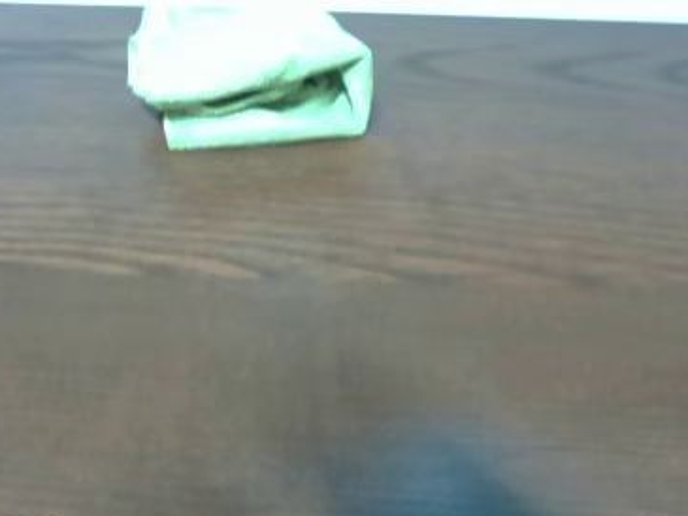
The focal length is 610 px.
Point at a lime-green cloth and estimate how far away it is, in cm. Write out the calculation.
Position in the image: (249, 68)
Endpoints: (128, 77), (372, 71)
Apparent span = √((372 − 128)² + (77 − 71)²) = 244 px
True span ≈ 14.5 cm
Depth = focal length × true span ÷ apparent span = 610 × 14.5 ÷ 244 = 36.2 cm
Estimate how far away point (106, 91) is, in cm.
43.8
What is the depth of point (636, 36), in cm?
52.6
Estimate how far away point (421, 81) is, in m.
0.46
